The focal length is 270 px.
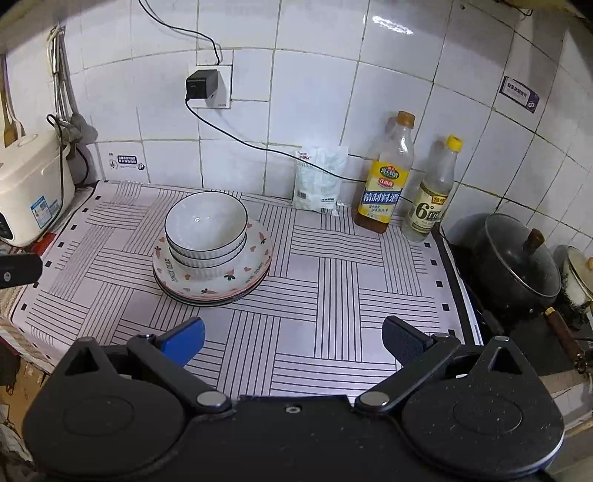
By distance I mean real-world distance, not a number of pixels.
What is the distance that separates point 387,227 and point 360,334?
0.848 feet

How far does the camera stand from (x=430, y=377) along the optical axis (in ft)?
0.212

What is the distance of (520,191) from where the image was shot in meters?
0.518

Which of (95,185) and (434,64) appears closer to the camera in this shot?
(434,64)

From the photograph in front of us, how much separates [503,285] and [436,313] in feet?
0.547

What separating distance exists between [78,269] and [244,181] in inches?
15.97

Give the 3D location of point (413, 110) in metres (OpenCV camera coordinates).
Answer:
(0.232, -0.280, 0.440)

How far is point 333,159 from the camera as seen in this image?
0.512 m

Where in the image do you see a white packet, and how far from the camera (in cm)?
[321, 180], 52.4 cm

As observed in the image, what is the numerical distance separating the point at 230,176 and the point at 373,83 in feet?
1.181

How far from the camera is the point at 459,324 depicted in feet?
1.414

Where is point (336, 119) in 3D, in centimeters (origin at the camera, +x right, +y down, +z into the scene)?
(8.6, -26.2, 47.8)

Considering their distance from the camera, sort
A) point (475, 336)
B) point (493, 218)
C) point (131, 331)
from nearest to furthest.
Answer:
1. point (131, 331)
2. point (475, 336)
3. point (493, 218)

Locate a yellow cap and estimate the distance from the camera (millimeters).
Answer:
(454, 144), 409 millimeters

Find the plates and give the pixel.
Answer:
(254, 257)

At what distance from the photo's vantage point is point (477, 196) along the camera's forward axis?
0.556 metres

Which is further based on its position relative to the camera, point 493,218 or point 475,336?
point 493,218

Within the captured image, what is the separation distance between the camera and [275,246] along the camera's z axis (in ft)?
1.668

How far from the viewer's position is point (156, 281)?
387 millimetres

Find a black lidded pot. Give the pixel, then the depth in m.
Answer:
[515,260], 0.468 m

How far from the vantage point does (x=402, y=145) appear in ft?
1.437
